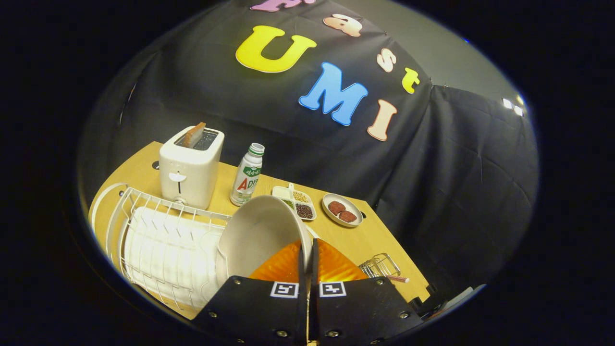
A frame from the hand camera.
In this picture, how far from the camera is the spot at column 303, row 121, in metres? 0.671 m
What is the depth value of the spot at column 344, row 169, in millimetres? 915 mm
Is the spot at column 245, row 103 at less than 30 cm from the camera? no
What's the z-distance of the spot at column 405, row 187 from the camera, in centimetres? 101.0 cm
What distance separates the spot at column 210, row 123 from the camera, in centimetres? 51.6 cm
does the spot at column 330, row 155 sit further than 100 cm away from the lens no
